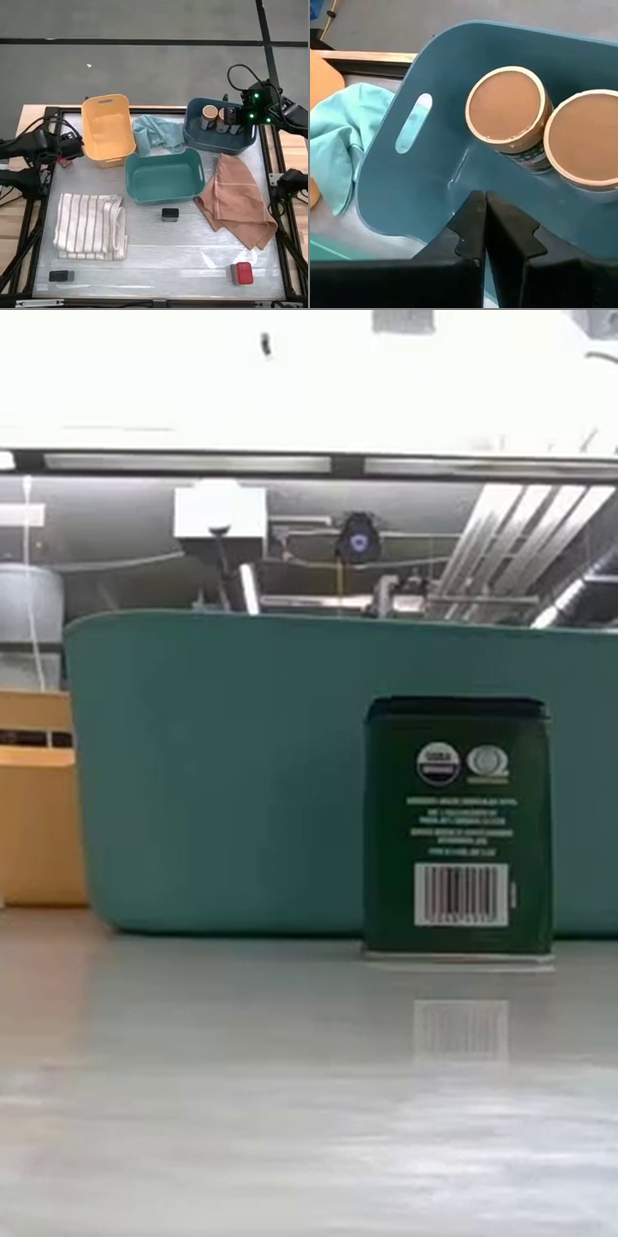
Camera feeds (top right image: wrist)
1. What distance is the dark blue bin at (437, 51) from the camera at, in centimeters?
23.5 centimeters
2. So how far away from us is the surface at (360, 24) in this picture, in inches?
78.2 inches
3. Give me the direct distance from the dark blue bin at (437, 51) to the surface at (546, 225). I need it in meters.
0.187 meters
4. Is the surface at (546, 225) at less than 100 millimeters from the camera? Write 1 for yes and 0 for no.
0
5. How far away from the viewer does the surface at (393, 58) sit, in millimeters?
417 millimeters
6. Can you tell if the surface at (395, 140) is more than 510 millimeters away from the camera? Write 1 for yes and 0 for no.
0
